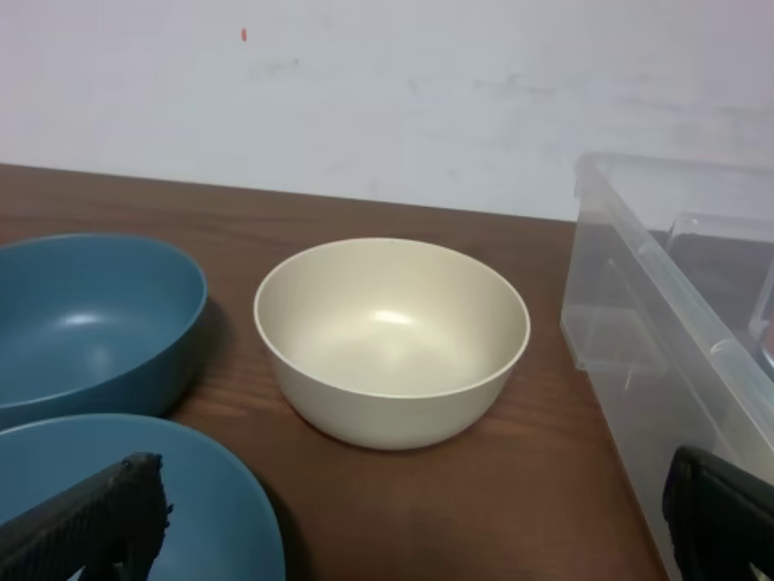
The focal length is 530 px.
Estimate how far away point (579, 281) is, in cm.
38.5
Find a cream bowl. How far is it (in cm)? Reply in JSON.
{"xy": [392, 321], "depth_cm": 40.0}
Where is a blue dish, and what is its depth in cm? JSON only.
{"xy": [41, 331], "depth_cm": 35.7}
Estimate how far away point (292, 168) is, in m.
0.608
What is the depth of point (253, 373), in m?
0.354
